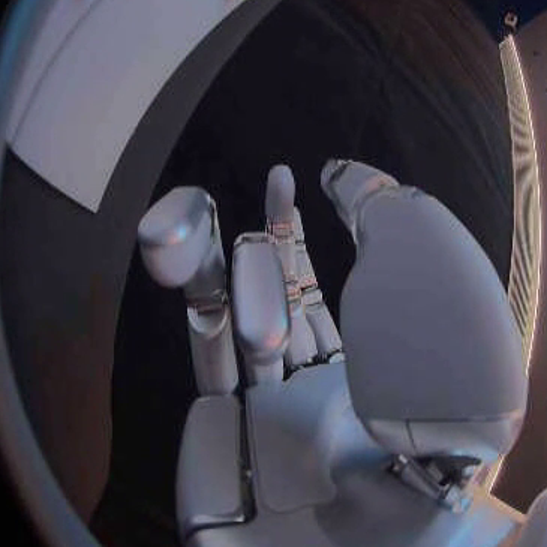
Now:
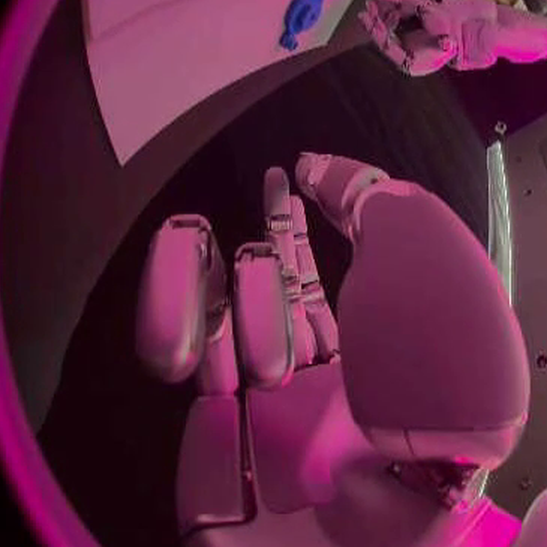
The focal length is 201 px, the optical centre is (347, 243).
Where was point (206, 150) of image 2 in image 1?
[184, 137]
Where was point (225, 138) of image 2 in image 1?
[201, 115]
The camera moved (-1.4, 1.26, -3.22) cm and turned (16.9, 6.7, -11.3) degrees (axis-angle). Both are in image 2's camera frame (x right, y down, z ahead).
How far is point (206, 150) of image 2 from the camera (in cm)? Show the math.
Match in image 1: (184, 137)
Lens distortion: too large to triangulate
Depth by eye ≈ 23.6 cm
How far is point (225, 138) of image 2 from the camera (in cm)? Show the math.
Match in image 1: (201, 115)
Lens distortion: too large to triangulate
Depth by eye ≈ 25.4 cm
